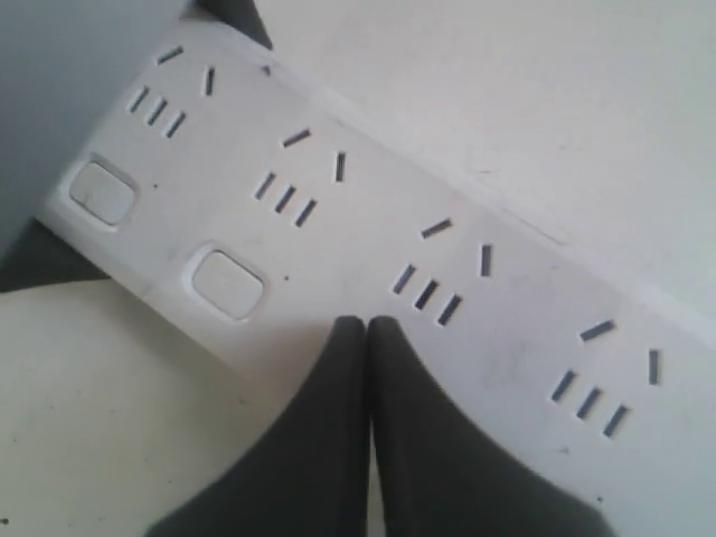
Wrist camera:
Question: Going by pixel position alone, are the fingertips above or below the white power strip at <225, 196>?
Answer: below

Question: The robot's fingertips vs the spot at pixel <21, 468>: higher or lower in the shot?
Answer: higher

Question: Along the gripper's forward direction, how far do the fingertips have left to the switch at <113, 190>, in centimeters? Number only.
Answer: 4.0

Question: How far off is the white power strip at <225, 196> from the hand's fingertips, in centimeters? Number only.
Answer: 6.0

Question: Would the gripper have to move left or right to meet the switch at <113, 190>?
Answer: left

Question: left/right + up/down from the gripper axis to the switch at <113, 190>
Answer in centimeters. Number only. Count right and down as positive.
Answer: [-6.2, -3.5]

